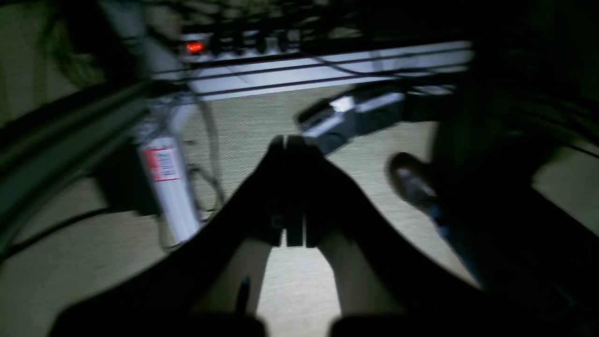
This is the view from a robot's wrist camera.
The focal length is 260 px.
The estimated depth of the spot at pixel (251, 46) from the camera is 465 mm.
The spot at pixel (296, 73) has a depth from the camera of 488 mm.
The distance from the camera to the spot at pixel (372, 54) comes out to 473 mm.
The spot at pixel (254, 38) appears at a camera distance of 460 mm.
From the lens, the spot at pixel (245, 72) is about 485 mm away.
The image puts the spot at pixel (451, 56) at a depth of 472 mm.
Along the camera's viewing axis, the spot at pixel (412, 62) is 479 mm out.
